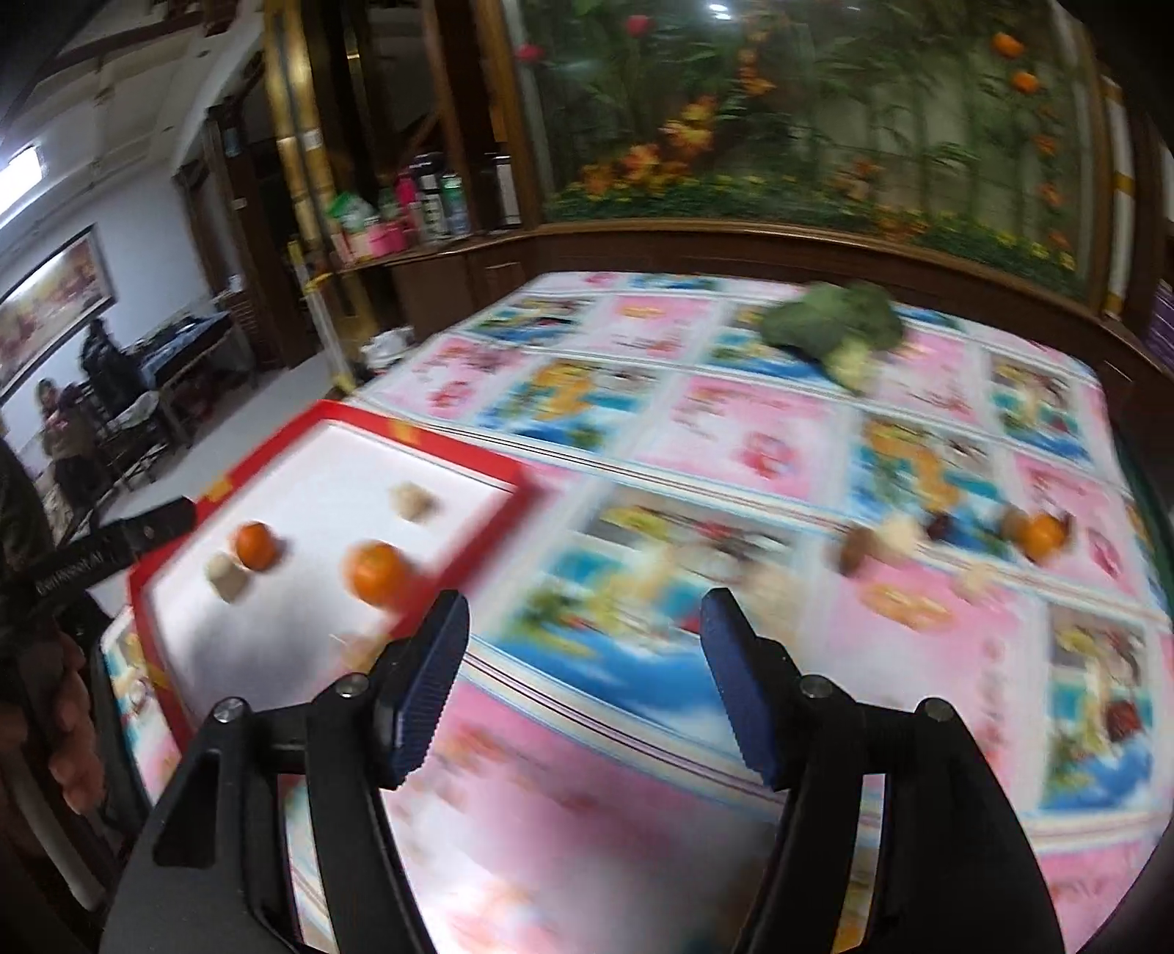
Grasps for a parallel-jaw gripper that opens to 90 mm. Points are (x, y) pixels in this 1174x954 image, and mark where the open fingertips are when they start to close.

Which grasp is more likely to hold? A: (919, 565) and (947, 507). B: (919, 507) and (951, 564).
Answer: B

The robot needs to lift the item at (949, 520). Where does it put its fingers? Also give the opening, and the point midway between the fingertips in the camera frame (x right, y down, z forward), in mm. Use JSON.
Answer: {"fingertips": [[924, 514], [952, 553]], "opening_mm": 32, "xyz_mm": [200, 28, 195]}

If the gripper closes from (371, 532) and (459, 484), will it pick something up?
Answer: Yes

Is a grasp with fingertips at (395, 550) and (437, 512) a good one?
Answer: No

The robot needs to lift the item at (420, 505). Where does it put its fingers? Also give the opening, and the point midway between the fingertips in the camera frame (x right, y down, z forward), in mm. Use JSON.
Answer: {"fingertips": [[384, 521], [442, 490]], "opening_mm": 42, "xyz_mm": [-105, 14, 270]}

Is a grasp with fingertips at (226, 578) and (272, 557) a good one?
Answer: No

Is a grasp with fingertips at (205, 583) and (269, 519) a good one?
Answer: No

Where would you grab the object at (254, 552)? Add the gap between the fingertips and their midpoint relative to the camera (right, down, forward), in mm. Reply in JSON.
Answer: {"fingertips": [[215, 604], [285, 536]], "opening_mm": 72, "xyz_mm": [-221, 57, 237]}

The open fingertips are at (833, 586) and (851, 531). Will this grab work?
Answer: Yes

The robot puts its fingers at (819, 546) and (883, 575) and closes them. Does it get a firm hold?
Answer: Yes

